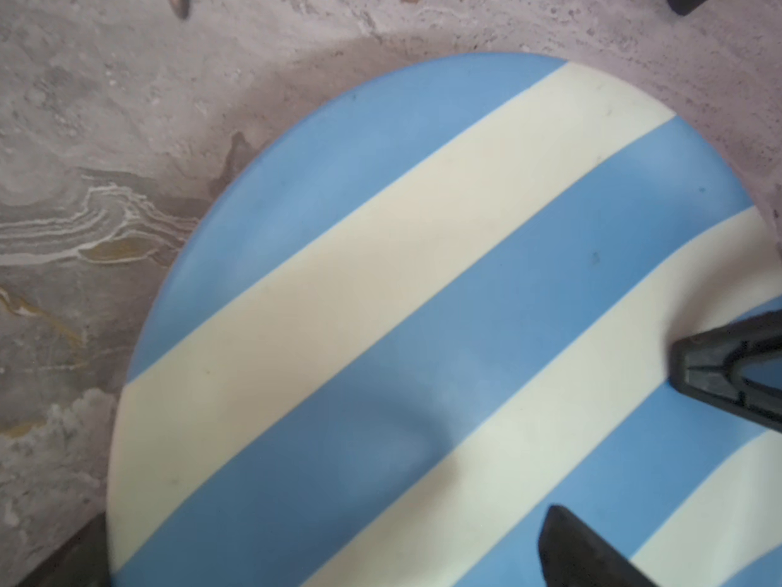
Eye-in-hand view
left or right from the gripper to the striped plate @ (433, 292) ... right
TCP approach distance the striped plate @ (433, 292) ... 4 cm
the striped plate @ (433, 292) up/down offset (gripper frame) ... up: 4 cm
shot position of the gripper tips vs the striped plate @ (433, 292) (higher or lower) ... lower
